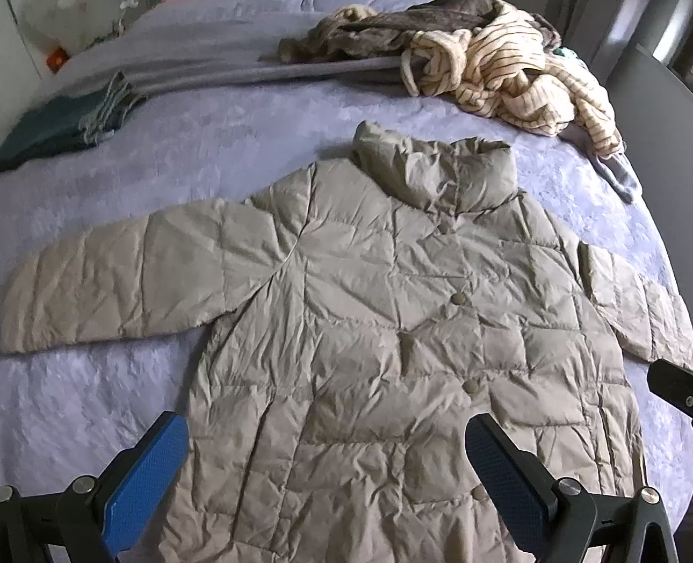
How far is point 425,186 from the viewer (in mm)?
379

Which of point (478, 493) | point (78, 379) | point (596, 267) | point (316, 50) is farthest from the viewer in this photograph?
point (316, 50)

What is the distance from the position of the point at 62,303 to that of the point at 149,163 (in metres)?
0.254

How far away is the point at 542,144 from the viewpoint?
539 mm

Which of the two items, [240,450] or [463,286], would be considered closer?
[240,450]

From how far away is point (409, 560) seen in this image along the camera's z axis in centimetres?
18.6

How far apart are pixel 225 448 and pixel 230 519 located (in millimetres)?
63

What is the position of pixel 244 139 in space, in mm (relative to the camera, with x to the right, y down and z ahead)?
(-152, -222, 461)

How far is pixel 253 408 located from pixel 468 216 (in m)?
0.331

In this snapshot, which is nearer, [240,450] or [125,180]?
[240,450]

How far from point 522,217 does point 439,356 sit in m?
0.233

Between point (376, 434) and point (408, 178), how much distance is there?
0.281 m

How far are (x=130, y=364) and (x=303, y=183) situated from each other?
0.279m

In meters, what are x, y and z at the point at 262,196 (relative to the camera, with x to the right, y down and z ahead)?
(-0.098, -0.103, 0.378)

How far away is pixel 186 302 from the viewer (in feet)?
0.972

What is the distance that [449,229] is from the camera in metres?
0.382

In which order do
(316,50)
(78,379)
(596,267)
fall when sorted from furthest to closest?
1. (316,50)
2. (596,267)
3. (78,379)

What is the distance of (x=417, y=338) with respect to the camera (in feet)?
0.999

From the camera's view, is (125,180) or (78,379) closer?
(78,379)

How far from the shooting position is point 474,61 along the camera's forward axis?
481mm

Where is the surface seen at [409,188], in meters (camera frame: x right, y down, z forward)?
(0.075, -0.111, 0.378)

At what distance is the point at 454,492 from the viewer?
0.215 meters

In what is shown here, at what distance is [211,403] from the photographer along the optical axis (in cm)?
26.1
